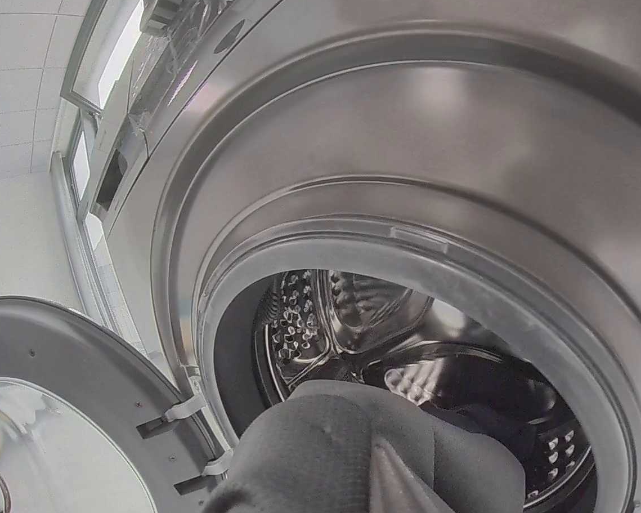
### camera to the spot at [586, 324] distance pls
The spot at [586, 324] sits about 7.2 centimetres away.

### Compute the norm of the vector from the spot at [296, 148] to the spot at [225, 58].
My estimate is 5.6 centimetres.

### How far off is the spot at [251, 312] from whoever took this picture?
Somewhere near 23.8 centimetres.

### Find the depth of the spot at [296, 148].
Approximately 13.0 centimetres.

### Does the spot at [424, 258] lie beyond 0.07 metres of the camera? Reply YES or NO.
YES

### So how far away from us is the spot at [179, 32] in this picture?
Roughly 12.8 centimetres from the viewpoint.

